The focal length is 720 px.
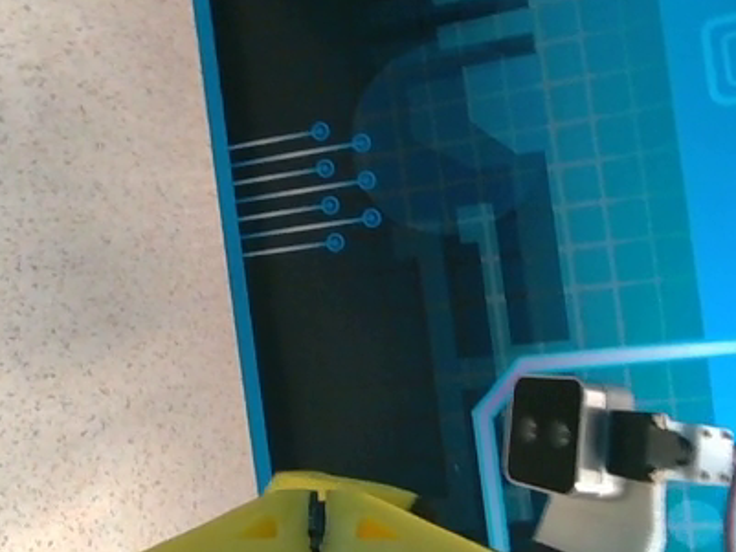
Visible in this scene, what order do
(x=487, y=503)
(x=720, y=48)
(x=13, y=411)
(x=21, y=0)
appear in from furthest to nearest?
(x=487, y=503), (x=720, y=48), (x=21, y=0), (x=13, y=411)

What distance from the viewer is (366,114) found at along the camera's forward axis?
70.1cm

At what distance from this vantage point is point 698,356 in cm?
65.2

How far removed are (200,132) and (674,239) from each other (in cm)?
43.2

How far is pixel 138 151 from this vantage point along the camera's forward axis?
51.5 cm

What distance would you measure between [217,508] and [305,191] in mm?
314

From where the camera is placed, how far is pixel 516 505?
69.0 centimetres

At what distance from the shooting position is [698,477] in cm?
25.1

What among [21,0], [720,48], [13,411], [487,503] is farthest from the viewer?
[487,503]

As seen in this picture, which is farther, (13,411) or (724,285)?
(724,285)

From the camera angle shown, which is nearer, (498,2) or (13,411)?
(13,411)

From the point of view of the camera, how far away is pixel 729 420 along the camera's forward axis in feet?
2.133

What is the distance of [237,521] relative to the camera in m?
0.080

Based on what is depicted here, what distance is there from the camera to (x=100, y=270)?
445 millimetres

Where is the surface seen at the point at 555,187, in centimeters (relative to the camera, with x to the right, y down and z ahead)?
(17.0, -8.1, 67.0)

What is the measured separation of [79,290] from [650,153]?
1.632 feet

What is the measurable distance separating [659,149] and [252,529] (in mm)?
648

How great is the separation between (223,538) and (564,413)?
202 millimetres

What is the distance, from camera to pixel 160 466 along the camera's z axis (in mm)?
491

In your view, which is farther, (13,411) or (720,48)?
(720,48)

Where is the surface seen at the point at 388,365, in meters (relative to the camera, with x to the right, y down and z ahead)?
(0.018, 0.088, 0.707)

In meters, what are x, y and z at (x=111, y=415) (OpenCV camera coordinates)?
(-0.161, 0.087, 0.436)

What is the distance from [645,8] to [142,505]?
58.3 cm
